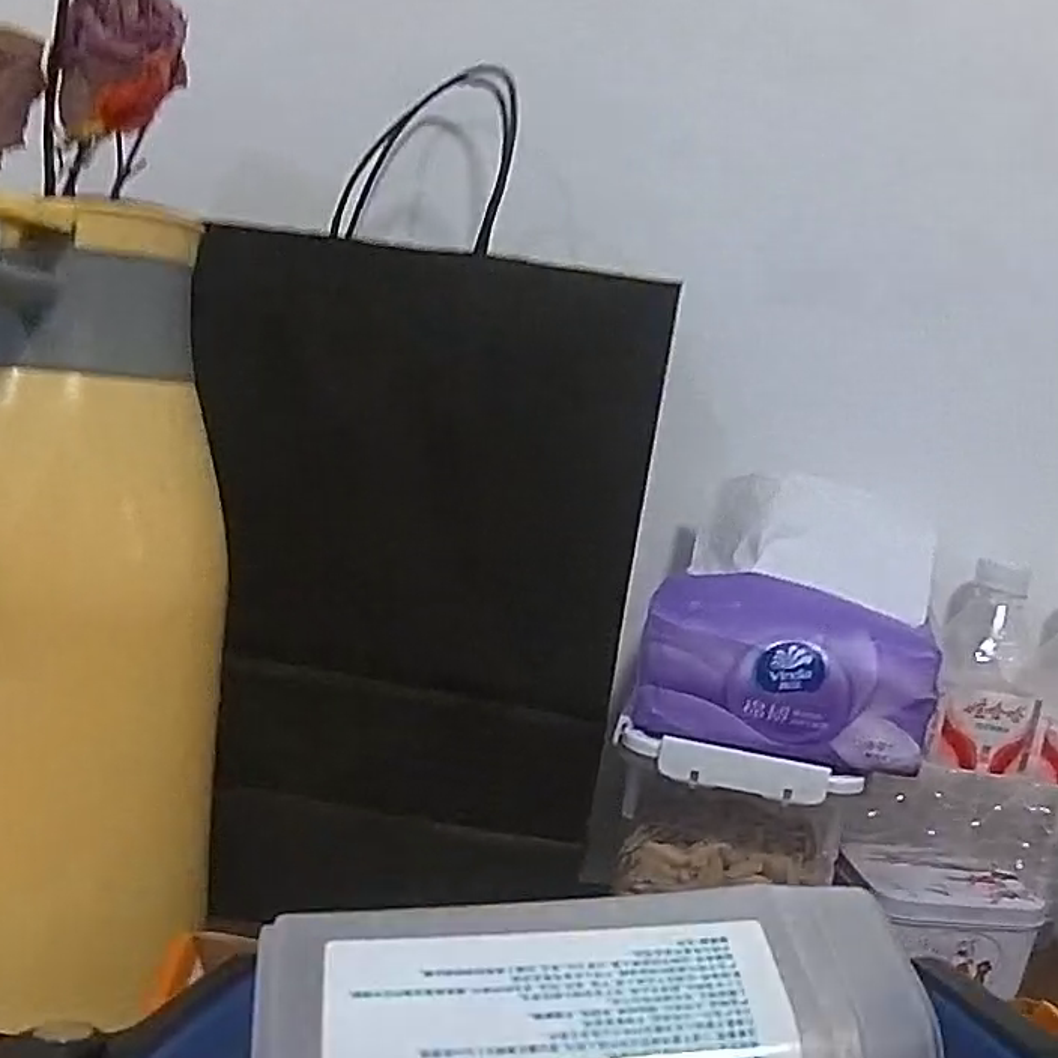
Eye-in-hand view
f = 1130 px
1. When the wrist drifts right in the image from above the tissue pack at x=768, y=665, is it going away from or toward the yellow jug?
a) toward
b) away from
b
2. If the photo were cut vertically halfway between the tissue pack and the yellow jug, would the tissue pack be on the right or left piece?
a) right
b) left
a
